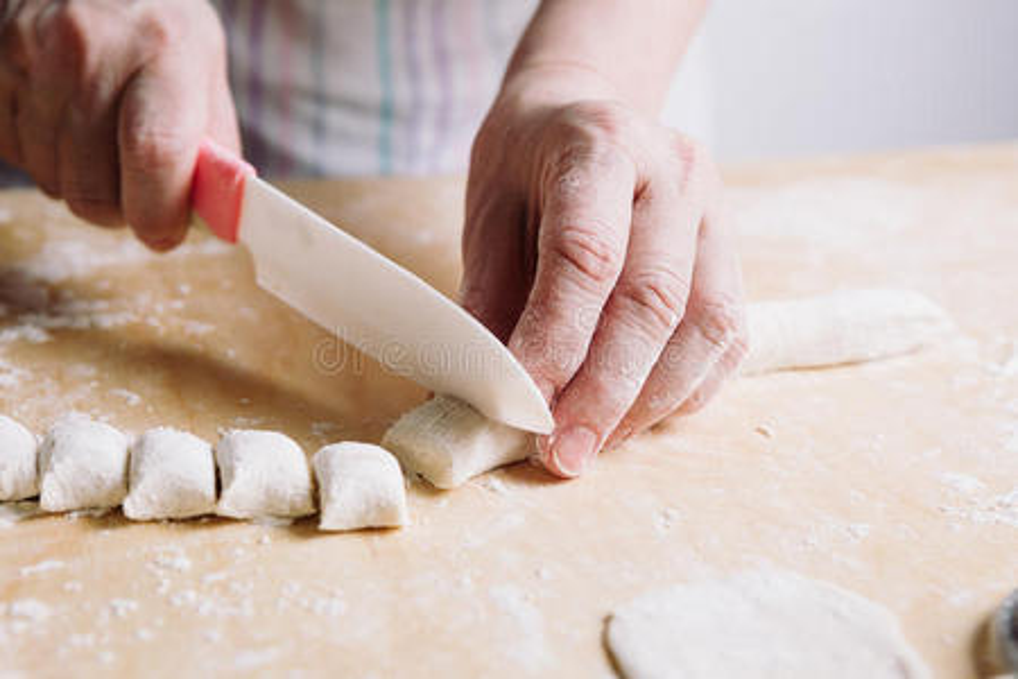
Query: Let me check the distance from the kitchen knife at column 365, row 295 to pixel column 308, row 338.
Result: 8.3 cm.
Query: Tell me the distance between the camera and the kitchen knife.
Result: 59.9 cm.
Query: i need the depth for pixel column 308, row 338
Result: 67.5 cm.
Query: depth of pixel column 980, row 453
Result: 59.8 cm.
Query: Range to pixel column 168, row 560?
Result: 52.0 cm.
